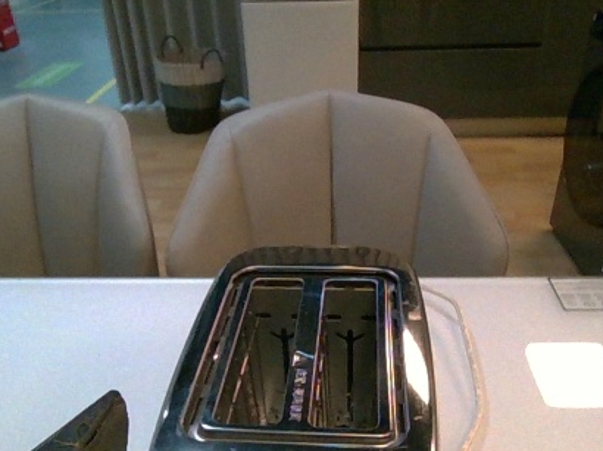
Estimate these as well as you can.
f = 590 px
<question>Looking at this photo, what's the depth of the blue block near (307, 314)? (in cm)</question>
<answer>No blue block in view, so I can't say.</answer>
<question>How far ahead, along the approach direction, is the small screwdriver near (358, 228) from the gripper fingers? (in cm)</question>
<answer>I don't see a small screwdriver.</answer>
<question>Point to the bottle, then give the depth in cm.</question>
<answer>I can't see the bottle here.</answer>
